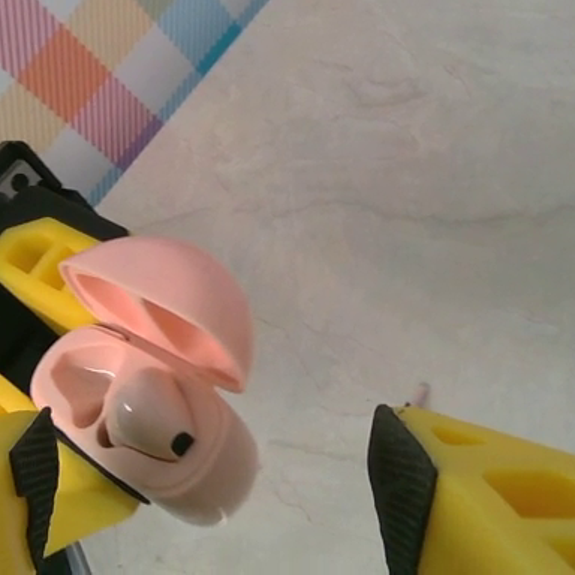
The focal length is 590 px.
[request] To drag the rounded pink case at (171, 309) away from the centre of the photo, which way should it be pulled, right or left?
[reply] Left
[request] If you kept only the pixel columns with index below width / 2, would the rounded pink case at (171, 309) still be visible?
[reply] Yes
